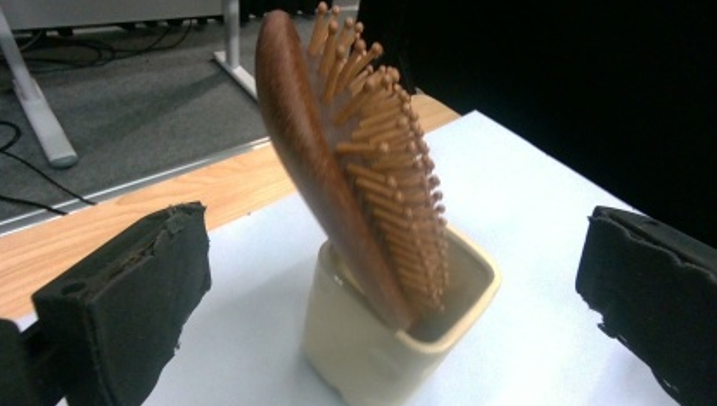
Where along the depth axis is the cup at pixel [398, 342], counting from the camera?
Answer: The cup at pixel [398, 342] sits about 169 mm away.
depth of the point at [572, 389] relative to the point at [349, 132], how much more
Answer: 180 mm behind.
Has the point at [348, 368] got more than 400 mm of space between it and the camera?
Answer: no
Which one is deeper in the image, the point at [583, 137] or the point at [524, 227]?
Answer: Farther: the point at [583, 137]
